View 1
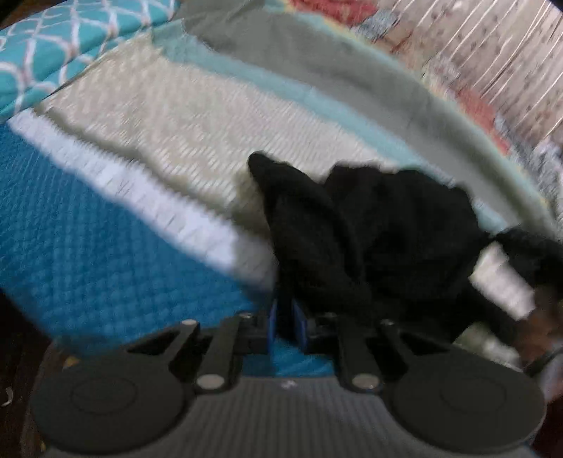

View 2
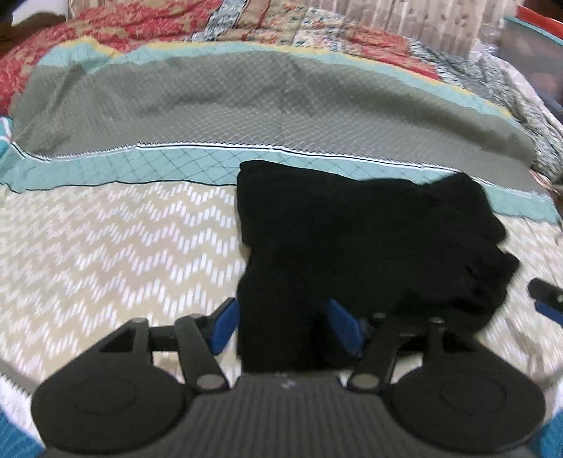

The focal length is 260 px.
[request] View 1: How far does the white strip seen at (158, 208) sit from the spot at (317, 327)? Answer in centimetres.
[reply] 19.2 centimeters
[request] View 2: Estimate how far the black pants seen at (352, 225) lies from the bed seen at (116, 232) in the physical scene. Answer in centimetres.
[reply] 25.3 centimeters
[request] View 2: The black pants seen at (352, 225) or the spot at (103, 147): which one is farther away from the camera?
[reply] the spot at (103, 147)
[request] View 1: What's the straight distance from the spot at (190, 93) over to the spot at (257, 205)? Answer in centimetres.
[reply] 25.7 centimeters
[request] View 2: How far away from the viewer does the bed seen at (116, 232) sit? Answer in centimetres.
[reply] 25.3 centimeters
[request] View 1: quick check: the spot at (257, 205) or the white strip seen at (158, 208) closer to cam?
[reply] the white strip seen at (158, 208)
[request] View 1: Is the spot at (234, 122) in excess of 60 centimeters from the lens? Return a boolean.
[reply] false
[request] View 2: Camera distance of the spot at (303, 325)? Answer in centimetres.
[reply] 17.4 centimeters
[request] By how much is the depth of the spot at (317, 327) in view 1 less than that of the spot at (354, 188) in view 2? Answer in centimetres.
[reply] 15.2 centimeters
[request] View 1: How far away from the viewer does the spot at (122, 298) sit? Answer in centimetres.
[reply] 17.5 centimeters
